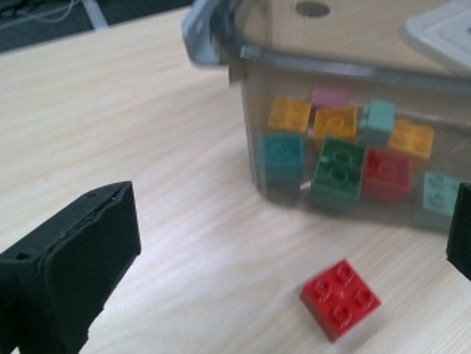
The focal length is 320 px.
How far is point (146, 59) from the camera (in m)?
0.344
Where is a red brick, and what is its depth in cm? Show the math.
Pixel: (339, 297)
Opposite edges: (315, 316), (362, 279)
Apparent size = √((362 - 315)² + (316 - 279)²) = 60 px
True size ≈ 3.4 cm
Depth = focal length × true size / apparent size = 320 × 3.4 / 60 = 18.1 cm
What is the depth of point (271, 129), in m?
0.169
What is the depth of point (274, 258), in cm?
21.0
